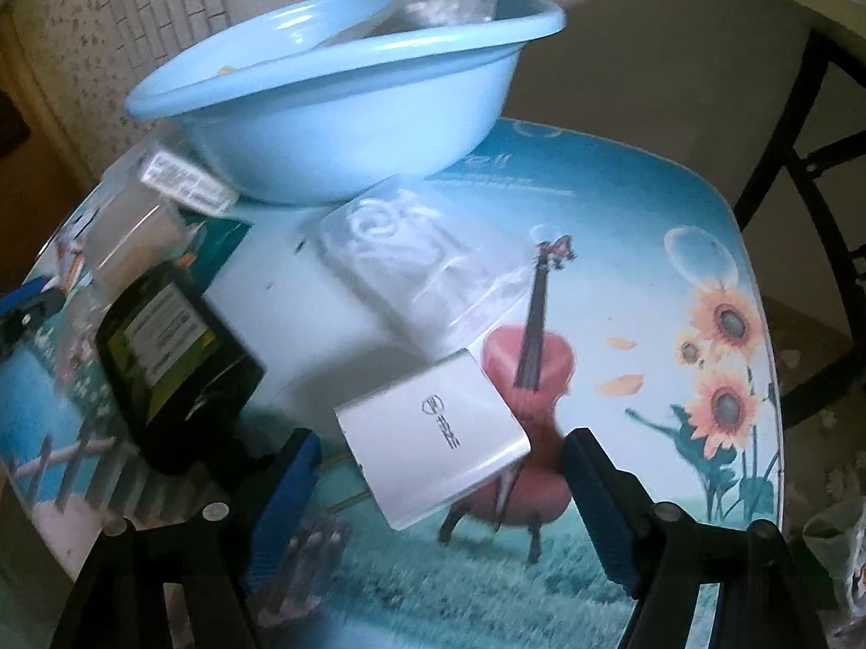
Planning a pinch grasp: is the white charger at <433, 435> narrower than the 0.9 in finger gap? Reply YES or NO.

NO.

